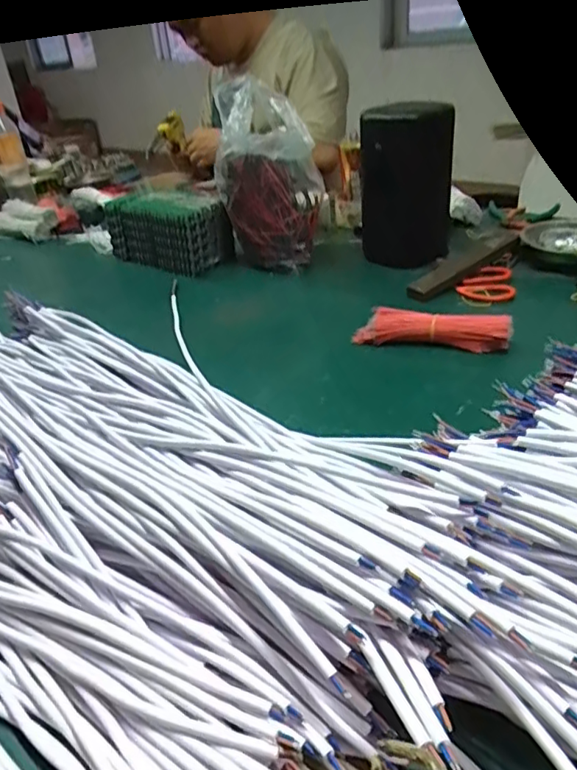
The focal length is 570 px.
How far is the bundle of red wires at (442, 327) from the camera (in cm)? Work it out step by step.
Edge pixels: (357, 330), (510, 340)
Actual size ≈ 17.6 cm
Apparent size = √((510 − 357)² + (340 − 330)²) = 153 px
Distance from the camera = focal length × actual size / apparent size = 570 × 17.6 / 153 = 65.6 cm
